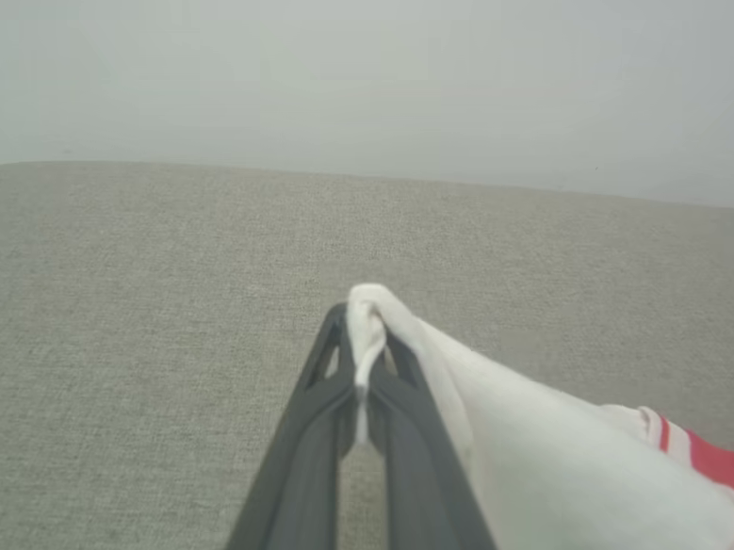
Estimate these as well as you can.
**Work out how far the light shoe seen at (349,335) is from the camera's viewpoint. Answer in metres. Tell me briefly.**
I don't see the light shoe anywhere in the frame.

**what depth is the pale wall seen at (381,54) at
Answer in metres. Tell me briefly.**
0.523 meters from the camera.

